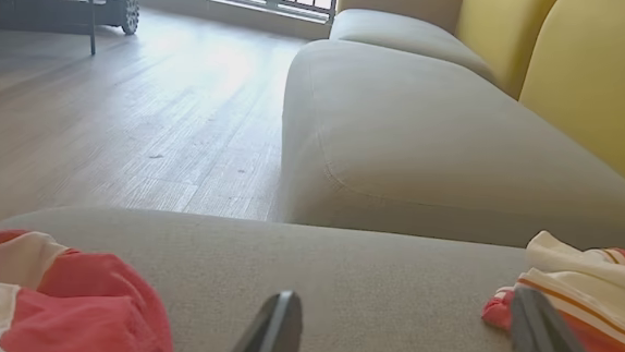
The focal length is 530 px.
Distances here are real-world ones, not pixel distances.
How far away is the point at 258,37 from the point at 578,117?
2620mm

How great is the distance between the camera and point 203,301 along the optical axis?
1.129 ft

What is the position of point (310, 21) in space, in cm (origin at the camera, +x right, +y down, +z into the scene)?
(0.7, -102.4, 381.5)

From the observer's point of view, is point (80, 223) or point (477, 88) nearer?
point (80, 223)

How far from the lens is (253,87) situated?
2389mm

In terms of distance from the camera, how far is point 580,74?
126.8cm

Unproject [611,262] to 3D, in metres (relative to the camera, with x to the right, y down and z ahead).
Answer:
(0.240, 0.067, 0.394)

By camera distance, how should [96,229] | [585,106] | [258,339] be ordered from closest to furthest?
[258,339], [96,229], [585,106]

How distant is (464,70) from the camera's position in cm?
155.8

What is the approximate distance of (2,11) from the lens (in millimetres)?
2685

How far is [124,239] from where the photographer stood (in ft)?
1.38

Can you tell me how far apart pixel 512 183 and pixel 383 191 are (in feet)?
0.63

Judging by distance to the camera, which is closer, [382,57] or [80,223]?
[80,223]

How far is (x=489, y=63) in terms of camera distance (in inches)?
80.69

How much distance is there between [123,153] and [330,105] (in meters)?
0.79

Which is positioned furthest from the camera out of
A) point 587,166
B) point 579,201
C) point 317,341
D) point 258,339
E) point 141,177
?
point 141,177

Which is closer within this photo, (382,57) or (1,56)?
(382,57)

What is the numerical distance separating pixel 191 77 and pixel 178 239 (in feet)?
6.73

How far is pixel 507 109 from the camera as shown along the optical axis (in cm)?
117.9

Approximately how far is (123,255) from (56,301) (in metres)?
0.10

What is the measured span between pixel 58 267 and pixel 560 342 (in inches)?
12.31

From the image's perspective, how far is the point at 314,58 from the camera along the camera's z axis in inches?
53.65

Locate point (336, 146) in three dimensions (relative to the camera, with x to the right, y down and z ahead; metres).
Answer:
(0.037, -0.041, 0.785)
